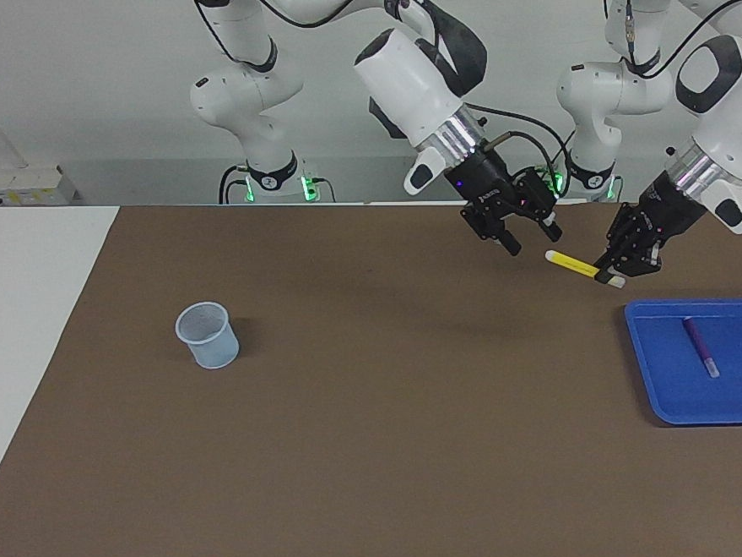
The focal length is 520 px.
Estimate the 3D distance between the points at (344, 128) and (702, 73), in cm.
139.6
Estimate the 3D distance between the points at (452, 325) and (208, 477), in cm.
51.2
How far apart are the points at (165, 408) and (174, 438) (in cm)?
6.3
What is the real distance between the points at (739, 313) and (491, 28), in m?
1.07
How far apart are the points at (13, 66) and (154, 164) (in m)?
0.46
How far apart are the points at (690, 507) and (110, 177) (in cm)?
209.6
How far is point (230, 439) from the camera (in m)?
0.90
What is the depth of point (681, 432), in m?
0.92
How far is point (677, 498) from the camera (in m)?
0.85
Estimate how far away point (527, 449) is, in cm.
89.9
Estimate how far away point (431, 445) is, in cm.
90.1
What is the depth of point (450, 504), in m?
0.84
